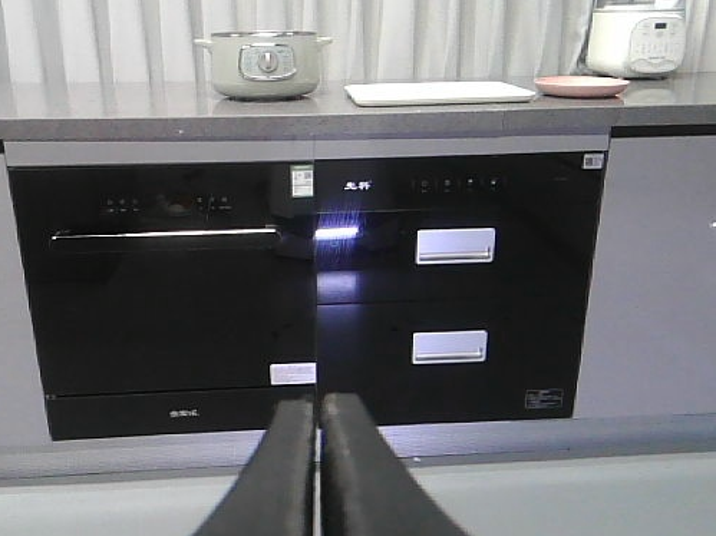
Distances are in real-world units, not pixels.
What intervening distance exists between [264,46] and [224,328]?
59.1 cm

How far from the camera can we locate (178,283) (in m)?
1.428

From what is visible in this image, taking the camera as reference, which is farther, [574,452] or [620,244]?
[574,452]

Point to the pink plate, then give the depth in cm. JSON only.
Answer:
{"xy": [583, 85], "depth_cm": 151.0}

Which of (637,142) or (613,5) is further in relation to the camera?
(613,5)

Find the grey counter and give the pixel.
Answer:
(86, 103)

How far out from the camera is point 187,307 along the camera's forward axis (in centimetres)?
145.0

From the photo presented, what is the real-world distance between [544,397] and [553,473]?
17.2 centimetres

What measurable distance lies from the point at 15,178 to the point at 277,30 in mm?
836

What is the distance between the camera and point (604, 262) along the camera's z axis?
1.534 metres

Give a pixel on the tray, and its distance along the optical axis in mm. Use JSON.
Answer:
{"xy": [439, 92], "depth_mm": 1564}

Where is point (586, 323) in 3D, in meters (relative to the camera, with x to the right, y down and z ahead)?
(0.493, 0.120, 1.586)

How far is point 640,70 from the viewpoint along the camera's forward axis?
5.969 feet

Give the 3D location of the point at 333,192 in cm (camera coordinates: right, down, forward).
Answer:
(-4.9, -15.0, 140.9)

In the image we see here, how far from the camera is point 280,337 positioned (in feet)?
4.940

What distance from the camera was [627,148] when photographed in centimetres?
144.6

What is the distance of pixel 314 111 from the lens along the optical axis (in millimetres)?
1392

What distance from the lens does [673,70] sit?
6.024 feet

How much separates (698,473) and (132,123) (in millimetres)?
1435

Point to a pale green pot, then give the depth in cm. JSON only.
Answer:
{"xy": [264, 66], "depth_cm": 145.3}

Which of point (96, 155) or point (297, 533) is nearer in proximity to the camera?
point (297, 533)
